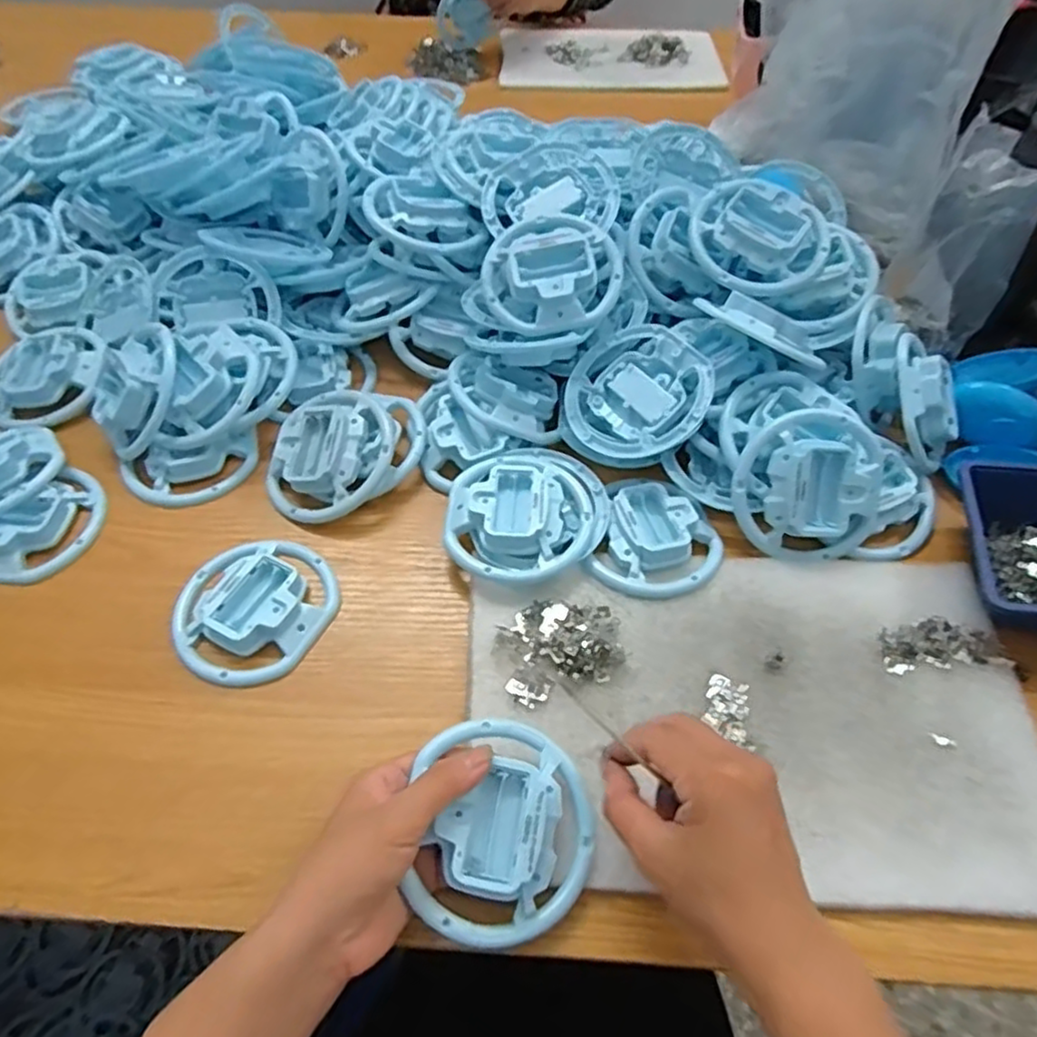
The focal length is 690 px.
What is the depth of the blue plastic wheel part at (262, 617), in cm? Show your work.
Endpoints: (172, 612), (338, 611)
Physical size: about 10.9 cm
Size in the image = sqrt((338 - 172)^2 + (612 - 611)^2) = 166 px
Distance = focal length * physical size / size in the image = 690 * 10.9 / 166 = 45.3 cm
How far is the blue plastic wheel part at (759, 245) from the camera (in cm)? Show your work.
Endpoints: (689, 238), (829, 238)
Physical size: about 10.7 cm
Size in the image = 829 - 689 = 140 px
Distance = focal length * physical size / size in the image = 690 * 10.7 / 140 = 52.7 cm
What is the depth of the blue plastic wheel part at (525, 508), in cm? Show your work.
Endpoints: (445, 516), (608, 516)
Physical size: about 11.2 cm
Size in the image = 608 - 445 = 163 px
Distance = focal length * physical size / size in the image = 690 * 11.2 / 163 = 47.4 cm
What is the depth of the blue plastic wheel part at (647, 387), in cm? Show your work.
Endpoints: (563, 396), (713, 396)
Physical size: about 11.1 cm
Size in the image = 713 - 563 = 150 px
Distance = focal length * physical size / size in the image = 690 * 11.1 / 150 = 51.1 cm
